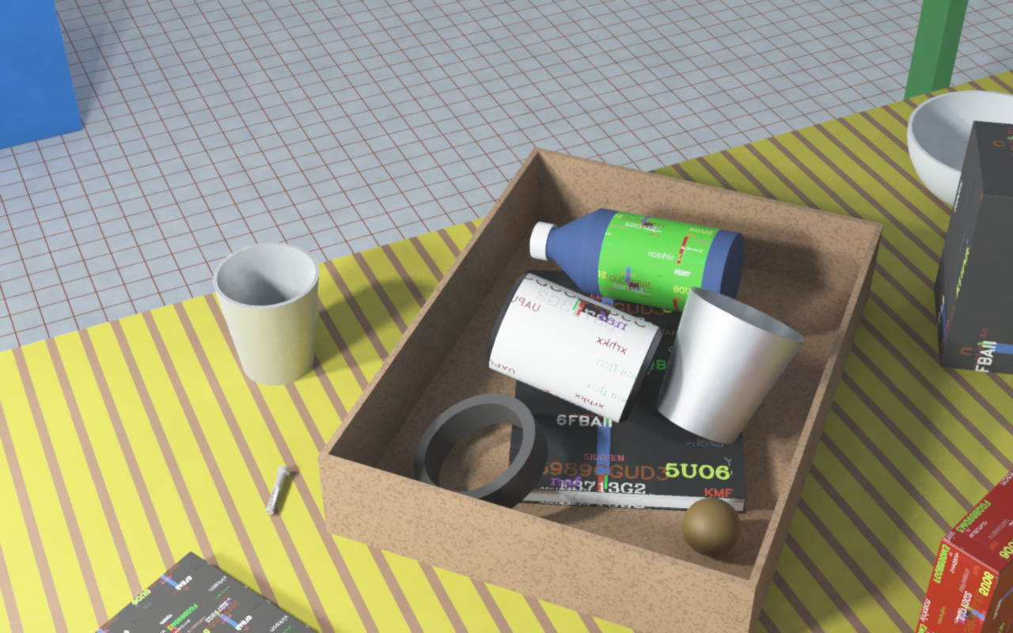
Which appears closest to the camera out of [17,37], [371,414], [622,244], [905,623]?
[905,623]

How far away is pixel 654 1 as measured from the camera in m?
3.182

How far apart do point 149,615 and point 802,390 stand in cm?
51.3

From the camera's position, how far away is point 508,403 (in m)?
1.046

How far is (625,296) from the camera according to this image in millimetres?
1158

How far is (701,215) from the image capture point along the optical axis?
1.233 m

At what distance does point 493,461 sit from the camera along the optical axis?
1076 mm

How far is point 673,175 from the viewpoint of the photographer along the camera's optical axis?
4.462 ft

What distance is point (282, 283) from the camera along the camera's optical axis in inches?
45.46

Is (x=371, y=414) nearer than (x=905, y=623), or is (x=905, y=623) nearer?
(x=905, y=623)

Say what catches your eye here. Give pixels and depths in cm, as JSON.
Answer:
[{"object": "bottle", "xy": [643, 257], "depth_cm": 113.5}]

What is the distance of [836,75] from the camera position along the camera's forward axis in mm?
2944

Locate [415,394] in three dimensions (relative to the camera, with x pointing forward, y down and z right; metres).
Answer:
(1.117, 0.059, -0.069)

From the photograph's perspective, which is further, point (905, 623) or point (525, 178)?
point (525, 178)

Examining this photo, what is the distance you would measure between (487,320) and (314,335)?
14.6cm

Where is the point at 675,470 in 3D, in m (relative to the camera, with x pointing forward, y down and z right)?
(1.047, 0.110, 0.121)

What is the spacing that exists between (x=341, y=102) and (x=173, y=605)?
6.614 feet

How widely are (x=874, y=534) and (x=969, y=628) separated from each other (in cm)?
21.5
